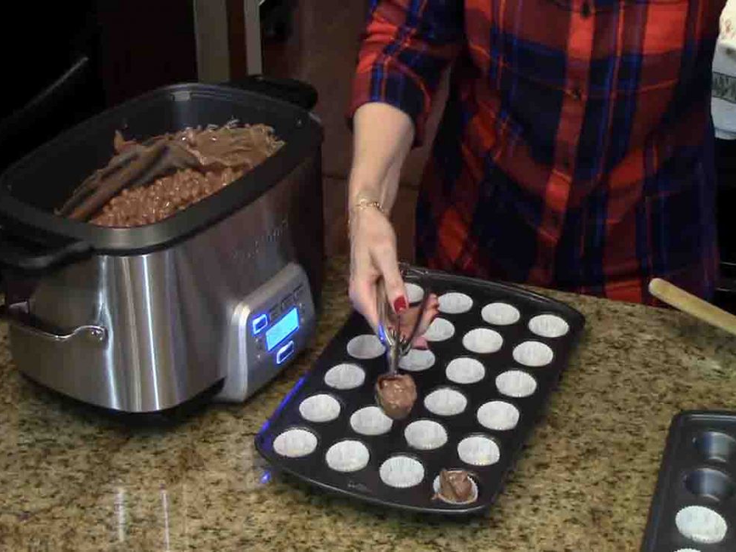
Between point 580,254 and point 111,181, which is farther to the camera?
point 580,254

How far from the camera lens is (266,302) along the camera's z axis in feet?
3.32

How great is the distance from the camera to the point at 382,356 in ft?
3.47

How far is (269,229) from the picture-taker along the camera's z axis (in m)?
1.01

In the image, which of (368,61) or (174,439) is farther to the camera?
(368,61)

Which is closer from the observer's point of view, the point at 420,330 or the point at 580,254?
the point at 420,330

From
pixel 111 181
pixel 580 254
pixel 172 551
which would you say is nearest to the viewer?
pixel 172 551

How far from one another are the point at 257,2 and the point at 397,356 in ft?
6.33

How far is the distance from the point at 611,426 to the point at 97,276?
473mm

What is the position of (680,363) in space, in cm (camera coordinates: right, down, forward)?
(31, 9, 109)

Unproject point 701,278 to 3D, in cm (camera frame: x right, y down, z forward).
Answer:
(41, 0, 138)

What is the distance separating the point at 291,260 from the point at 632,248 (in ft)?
1.58

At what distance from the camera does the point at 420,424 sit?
0.97 meters

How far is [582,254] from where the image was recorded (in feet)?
4.38

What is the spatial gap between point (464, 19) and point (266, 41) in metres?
2.58

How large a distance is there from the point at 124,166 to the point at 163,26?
1.30 metres

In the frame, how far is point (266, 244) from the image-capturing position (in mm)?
1011

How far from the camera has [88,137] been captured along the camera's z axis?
1084mm

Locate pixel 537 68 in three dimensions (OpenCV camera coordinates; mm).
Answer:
(185, -228, 1216)

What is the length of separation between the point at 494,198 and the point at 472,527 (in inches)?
21.4

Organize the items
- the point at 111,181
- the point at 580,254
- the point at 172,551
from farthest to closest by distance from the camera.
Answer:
the point at 580,254 → the point at 111,181 → the point at 172,551

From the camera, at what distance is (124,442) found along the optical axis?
993mm

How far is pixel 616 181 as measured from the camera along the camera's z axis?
4.21 ft
